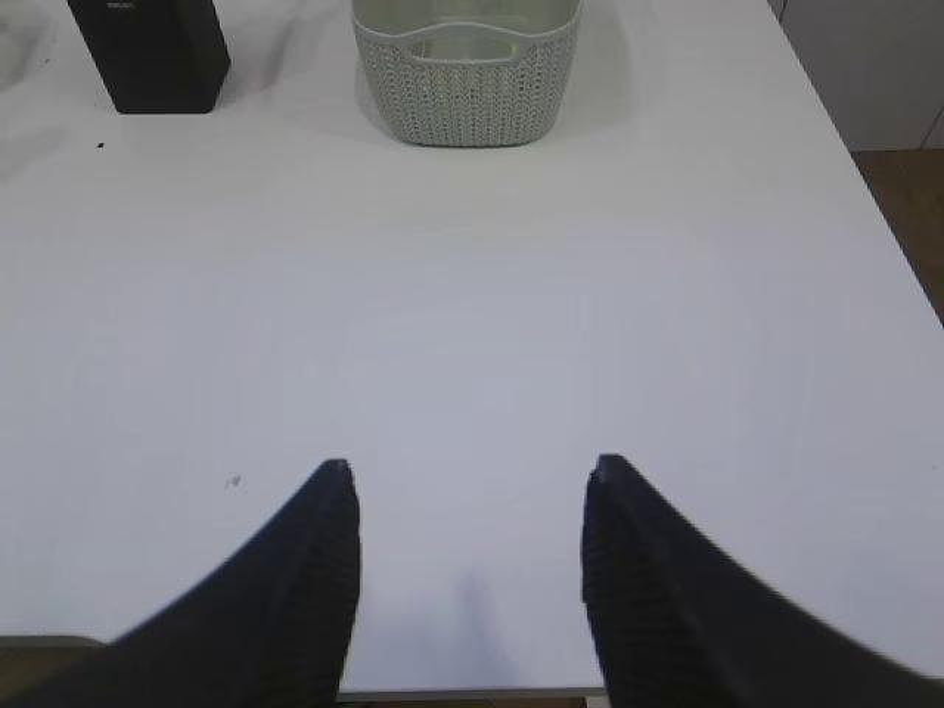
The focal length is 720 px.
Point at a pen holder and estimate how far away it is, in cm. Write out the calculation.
Location: (148, 58)
Edge pixels: (92, 57), (229, 57)
Size in the image = 229 − 92 = 137 px
True size ≈ 10.0 cm
Distance = focal length × true size ÷ size in the image = 720 × 10.0 ÷ 137 = 52.6 cm
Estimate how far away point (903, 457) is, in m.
0.363
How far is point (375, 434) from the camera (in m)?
0.377
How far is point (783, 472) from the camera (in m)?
0.359
